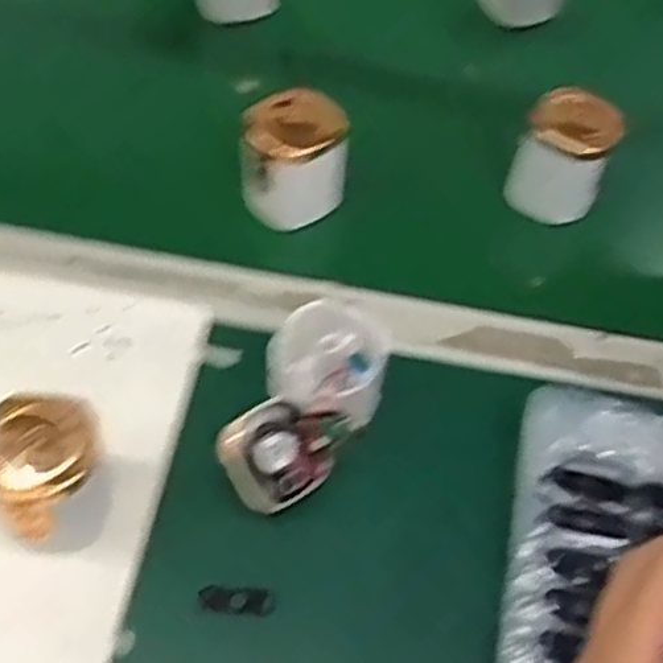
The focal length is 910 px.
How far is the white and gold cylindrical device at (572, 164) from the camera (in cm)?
62.2
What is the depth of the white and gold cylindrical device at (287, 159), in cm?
60.4
